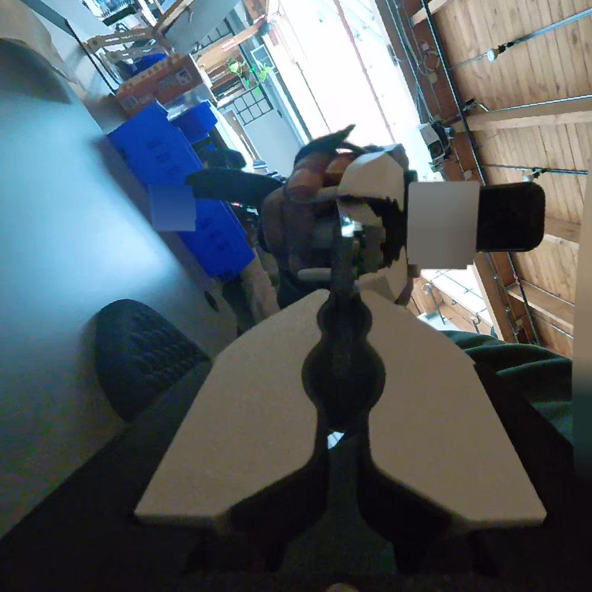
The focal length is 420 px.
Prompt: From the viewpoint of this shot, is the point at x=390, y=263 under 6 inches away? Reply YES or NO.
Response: NO.

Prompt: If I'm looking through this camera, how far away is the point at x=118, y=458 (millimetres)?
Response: 75 millimetres or so.

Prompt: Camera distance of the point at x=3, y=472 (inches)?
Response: The depth is 7.4 inches.

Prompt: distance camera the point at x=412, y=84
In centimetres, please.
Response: Close to 472.8 centimetres.

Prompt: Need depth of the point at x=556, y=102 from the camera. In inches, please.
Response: 137.7 inches, roughly.

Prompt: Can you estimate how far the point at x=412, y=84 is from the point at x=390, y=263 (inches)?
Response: roughly 206.6 inches

